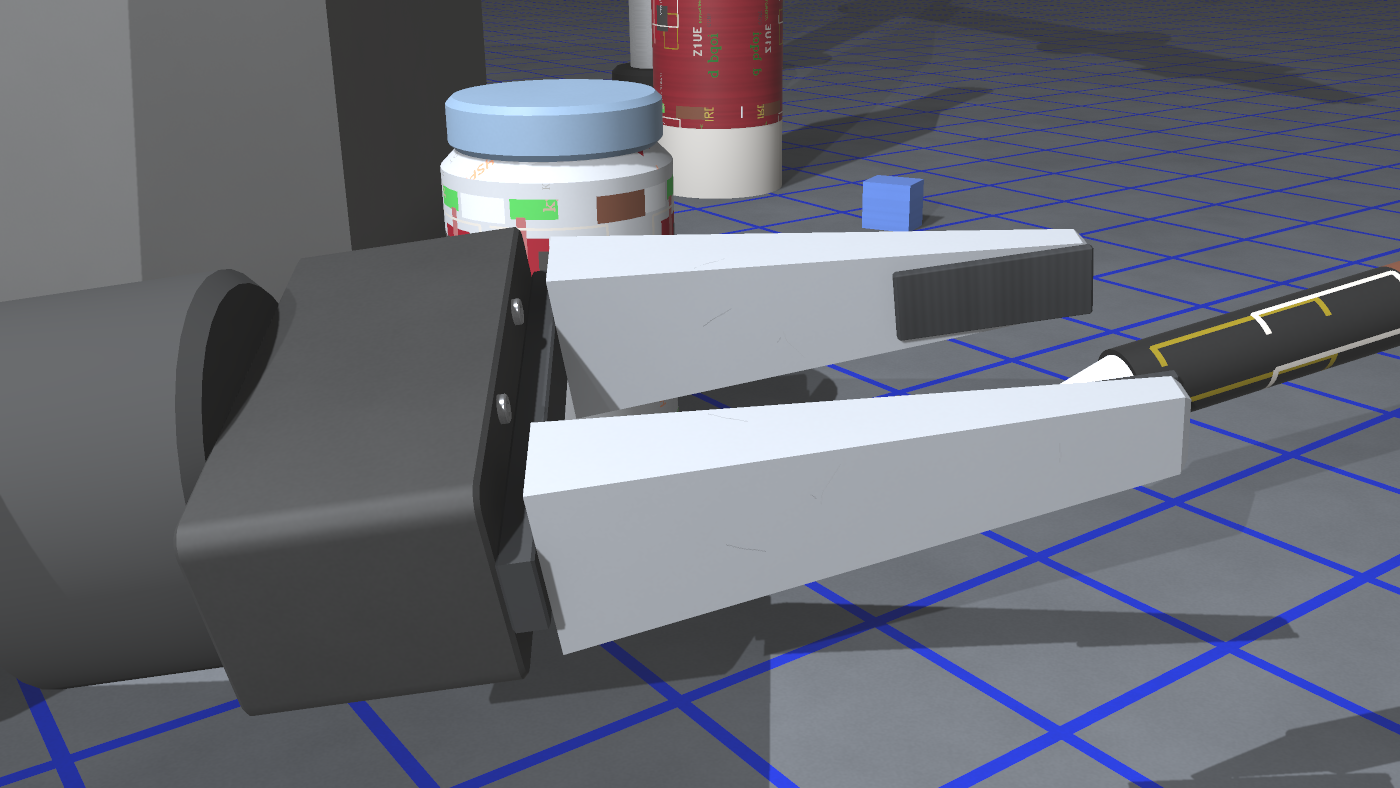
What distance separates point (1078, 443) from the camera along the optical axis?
215 millimetres

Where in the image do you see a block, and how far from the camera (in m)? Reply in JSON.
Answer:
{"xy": [892, 203], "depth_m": 0.701}

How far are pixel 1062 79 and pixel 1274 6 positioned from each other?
90.0 cm

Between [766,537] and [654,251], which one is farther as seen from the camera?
[654,251]

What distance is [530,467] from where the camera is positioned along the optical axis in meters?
0.208

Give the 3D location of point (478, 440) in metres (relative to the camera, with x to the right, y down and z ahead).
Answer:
(-0.034, 0.007, 0.210)

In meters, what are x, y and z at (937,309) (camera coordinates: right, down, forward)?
(0.046, -0.016, 0.265)

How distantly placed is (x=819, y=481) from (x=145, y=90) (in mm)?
407

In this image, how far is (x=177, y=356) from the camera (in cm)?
21.9

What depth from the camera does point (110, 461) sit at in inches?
8.44

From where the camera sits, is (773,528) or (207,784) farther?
(207,784)

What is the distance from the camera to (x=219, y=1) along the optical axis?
50.7 centimetres

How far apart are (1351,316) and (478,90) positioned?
0.849ft

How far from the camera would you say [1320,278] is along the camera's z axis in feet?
2.001

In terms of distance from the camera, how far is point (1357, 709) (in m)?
0.292

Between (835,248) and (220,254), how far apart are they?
0.351 m

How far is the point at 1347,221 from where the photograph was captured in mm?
711
